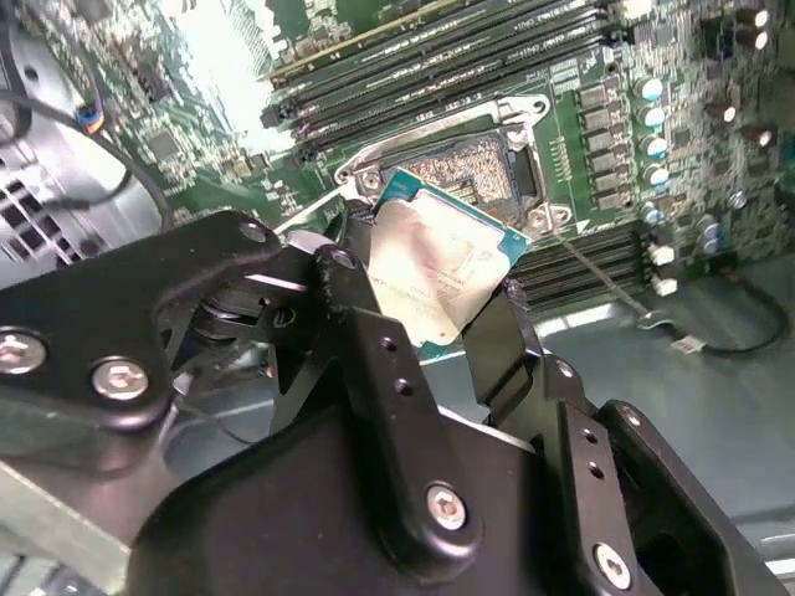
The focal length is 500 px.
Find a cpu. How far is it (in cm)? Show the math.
Position in the image: (439, 268)
Endpoints: (372, 234), (486, 299)
Span in pixels = √((486 - 372)² + (299 - 234)²) = 131 px
Physical span ≈ 4.0 cm
Distance from the camera = focal length · physical span / span in pixels = 500 · 4.0 / 131 = 15.3 cm
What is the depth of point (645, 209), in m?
0.24
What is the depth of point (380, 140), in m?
0.23
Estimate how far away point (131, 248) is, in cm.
8.1
